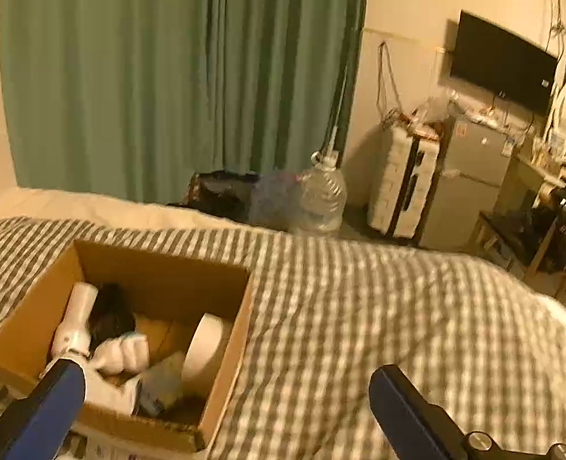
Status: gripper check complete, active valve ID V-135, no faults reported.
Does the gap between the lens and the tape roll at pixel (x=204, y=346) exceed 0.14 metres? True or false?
true

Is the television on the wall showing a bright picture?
No, its screen is dark.

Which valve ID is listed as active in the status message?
V-135

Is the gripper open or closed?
The gripper is open, with its two fingers spread wide apart.

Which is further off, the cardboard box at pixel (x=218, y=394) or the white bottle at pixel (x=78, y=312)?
the white bottle

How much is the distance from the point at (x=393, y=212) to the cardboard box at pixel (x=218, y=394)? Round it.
1.8 metres

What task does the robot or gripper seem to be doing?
It seems to be putting items into a cardboard box or taking them out.

